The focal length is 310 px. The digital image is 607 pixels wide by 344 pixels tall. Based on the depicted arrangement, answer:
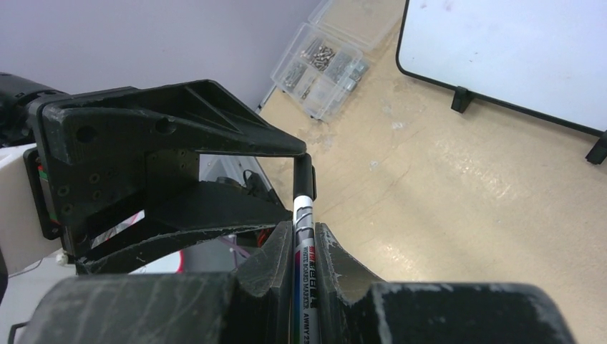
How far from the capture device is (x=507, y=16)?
322 mm

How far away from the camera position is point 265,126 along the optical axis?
0.19 m

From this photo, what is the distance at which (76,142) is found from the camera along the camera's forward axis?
0.406ft

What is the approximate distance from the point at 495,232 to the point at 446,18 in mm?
262

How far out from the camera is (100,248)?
16.3 cm

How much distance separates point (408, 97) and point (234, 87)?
1.390ft

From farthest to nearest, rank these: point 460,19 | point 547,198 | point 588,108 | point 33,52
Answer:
point 33,52 → point 460,19 → point 547,198 → point 588,108

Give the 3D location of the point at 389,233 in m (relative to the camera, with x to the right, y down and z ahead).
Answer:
(0.113, 0.081, 0.440)

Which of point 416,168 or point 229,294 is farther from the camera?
point 416,168

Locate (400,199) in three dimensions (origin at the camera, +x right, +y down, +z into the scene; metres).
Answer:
(0.129, 0.033, 0.440)

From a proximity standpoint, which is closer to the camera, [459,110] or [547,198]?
[547,198]

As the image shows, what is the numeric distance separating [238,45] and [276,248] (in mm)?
659

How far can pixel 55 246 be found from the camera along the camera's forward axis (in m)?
0.16

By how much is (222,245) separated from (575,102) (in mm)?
642

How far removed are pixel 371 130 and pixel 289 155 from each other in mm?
347

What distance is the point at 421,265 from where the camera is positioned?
0.40 meters

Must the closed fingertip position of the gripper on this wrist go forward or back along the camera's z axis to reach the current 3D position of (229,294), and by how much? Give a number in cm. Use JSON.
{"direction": "back", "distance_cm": 11.1}

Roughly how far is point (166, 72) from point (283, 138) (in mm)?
570

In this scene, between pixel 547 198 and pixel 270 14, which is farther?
pixel 270 14

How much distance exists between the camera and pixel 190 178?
22.1 centimetres

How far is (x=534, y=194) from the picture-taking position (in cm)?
33.4

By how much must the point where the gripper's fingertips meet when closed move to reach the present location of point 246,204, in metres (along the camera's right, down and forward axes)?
(-0.042, -0.007, 0.068)

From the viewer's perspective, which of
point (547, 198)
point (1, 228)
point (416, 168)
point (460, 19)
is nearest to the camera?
point (1, 228)

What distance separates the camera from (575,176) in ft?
1.03

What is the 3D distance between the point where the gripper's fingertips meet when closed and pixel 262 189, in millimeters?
503

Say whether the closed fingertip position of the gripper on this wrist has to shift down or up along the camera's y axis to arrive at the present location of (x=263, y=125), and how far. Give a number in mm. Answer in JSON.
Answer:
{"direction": "up", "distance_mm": 58}

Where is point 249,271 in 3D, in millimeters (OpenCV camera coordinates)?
(-16, 26, 83)
